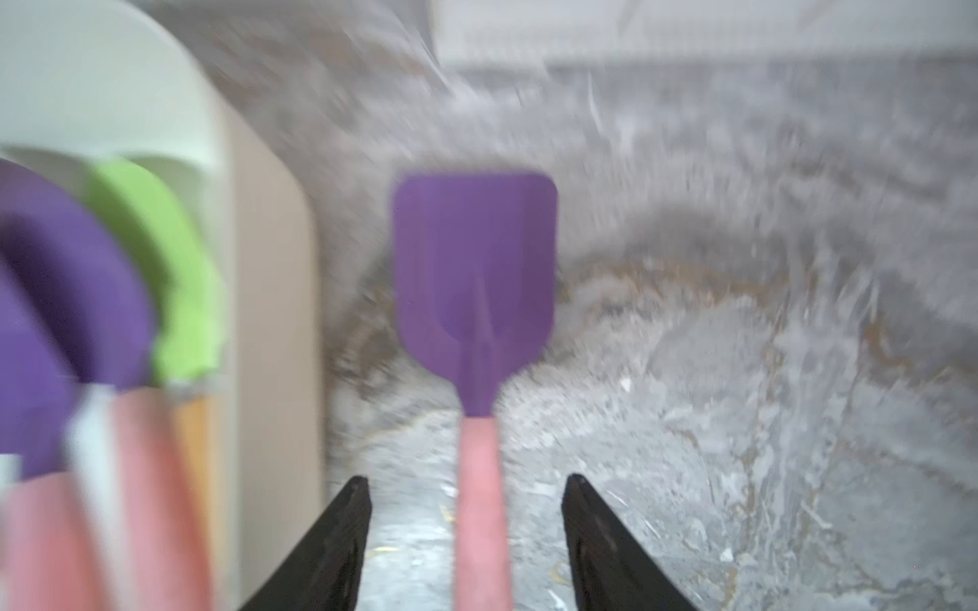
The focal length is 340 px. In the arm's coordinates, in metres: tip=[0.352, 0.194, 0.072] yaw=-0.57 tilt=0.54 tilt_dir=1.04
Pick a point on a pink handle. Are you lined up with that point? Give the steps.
Pink handle: at (484, 582)
Going straight down, the gripper lands at: (481, 433)
Gap right in the image ≈ 0.002 m
Gap up in the image ≈ -0.055 m
Image right, in the arm's axes = (cos(yaw), sin(yaw)) = (cos(-0.57), sin(-0.57)) = (0.842, -0.540)
Image up, in the arm's axes = (-sin(yaw), cos(yaw)) = (0.540, 0.842)
Move = gap right * image right + gap up * image up = 0.002 * (0.842, -0.540) + (-0.055) * (0.540, 0.842) = (-0.028, -0.047) m
Goal = tip + move = (0.352, 0.194) + (-0.028, -0.047) = (0.324, 0.147) m
Distance to move = sqrt((-0.028)^2 + (-0.047)^2) = 0.055 m
Lined up (within 0.02 m)? 0.055 >= 0.02, so no
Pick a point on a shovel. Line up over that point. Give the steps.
Shovel: at (473, 223)
Going straight down, the gripper lands at: (481, 433)
Gap right in the image ≈ -0.004 m
Gap up in the image ≈ 0.090 m
Image right, in the arm's axes = (cos(yaw), sin(yaw)) = (cos(-0.57), sin(-0.57)) = (0.842, -0.540)
Image up, in the arm's axes = (-sin(yaw), cos(yaw)) = (0.540, 0.842)
Move = gap right * image right + gap up * image up = -0.004 * (0.842, -0.540) + 0.090 * (0.540, 0.842) = (0.045, 0.078) m
Goal = tip + move = (0.352, 0.194) + (0.045, 0.078) = (0.397, 0.272) m
Distance to move = sqrt(0.045^2 + 0.078^2) = 0.090 m
Lined up already (within 0.02 m)? 0.090 >= 0.02, so no
